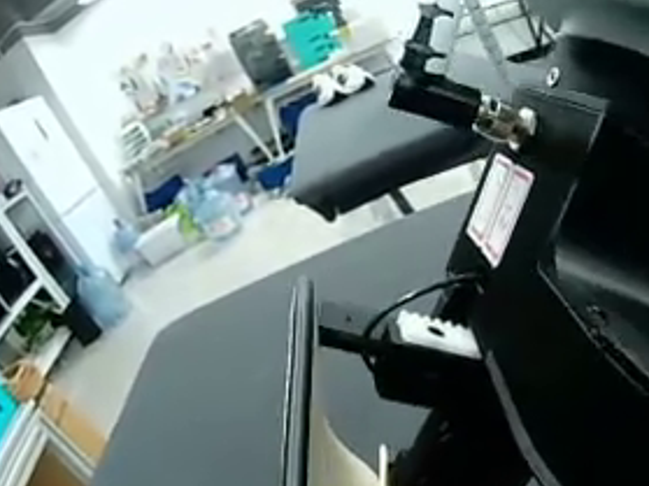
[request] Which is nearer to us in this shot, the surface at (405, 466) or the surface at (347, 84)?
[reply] surface at (405, 466)
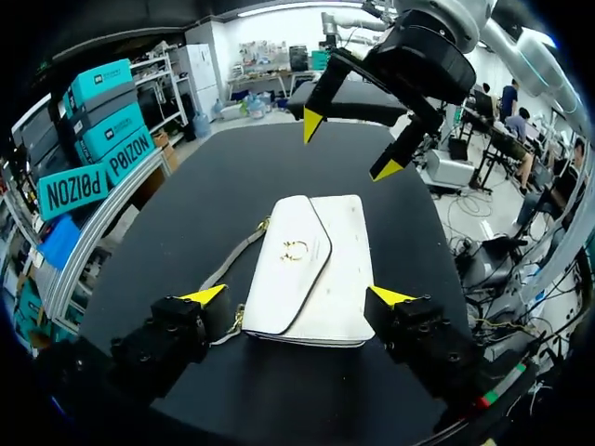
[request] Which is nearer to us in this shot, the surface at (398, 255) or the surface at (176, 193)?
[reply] surface at (398, 255)
